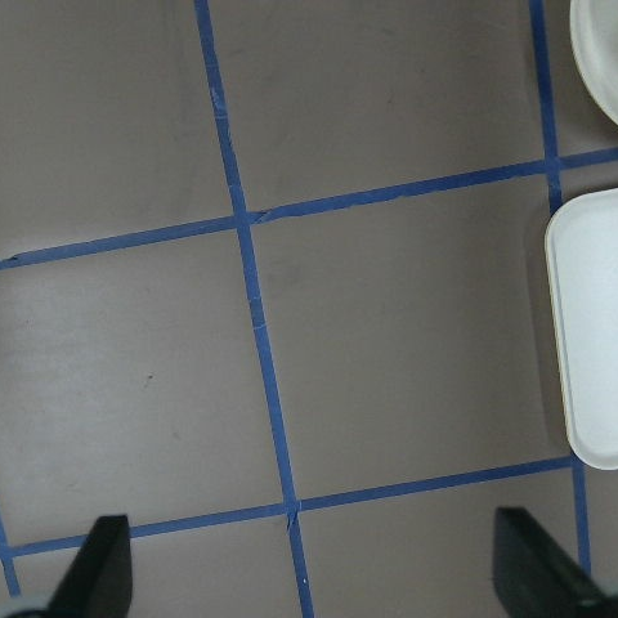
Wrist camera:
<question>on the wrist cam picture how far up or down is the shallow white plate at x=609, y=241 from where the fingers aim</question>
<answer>up by 7.6cm</answer>
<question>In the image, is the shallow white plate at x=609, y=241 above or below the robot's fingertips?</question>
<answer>above</answer>
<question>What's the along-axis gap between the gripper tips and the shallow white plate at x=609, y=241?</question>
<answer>30.7cm</answer>
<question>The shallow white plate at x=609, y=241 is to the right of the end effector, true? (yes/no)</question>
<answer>yes</answer>
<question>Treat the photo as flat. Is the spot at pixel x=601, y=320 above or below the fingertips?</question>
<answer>above</answer>
